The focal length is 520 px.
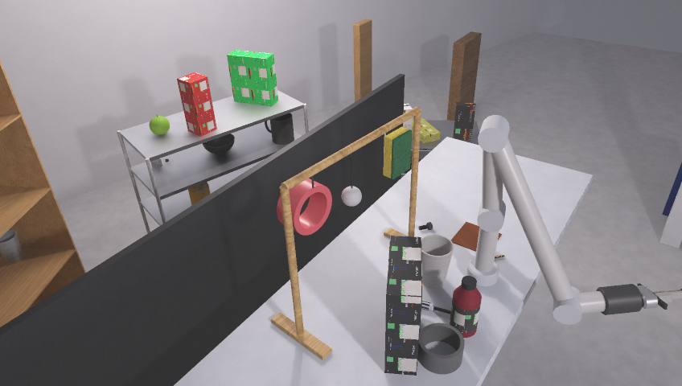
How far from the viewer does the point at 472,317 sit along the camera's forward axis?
1.086 meters

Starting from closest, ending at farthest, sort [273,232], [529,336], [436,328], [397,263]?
[397,263] → [436,328] → [273,232] → [529,336]

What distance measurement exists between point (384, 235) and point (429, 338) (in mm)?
377

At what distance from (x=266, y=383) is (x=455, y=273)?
0.528 meters

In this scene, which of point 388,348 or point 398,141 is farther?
point 398,141

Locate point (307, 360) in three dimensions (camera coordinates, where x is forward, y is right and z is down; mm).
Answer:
(1082, -69, 348)

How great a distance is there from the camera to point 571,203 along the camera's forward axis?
4.972ft

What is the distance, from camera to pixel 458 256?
1.340 meters

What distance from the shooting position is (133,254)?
43.27 inches

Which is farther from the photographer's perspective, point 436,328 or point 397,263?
point 436,328

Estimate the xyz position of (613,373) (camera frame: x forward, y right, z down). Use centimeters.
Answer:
(186.7, 97.4, 64.6)

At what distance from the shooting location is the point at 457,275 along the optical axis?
1.281m

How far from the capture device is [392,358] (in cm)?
102.2

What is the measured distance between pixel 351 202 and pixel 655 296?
65.5 centimetres

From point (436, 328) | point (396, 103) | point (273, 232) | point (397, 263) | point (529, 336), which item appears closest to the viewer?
point (397, 263)

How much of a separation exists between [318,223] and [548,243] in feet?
1.564

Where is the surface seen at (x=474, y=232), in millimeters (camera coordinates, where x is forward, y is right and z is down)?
(1414, 361, 108)

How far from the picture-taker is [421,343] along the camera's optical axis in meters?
1.049

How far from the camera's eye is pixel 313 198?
105.8 centimetres

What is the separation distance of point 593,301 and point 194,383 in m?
0.835

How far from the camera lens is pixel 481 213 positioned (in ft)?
3.746

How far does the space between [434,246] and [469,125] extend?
1.299m

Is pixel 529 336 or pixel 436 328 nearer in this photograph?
pixel 436 328
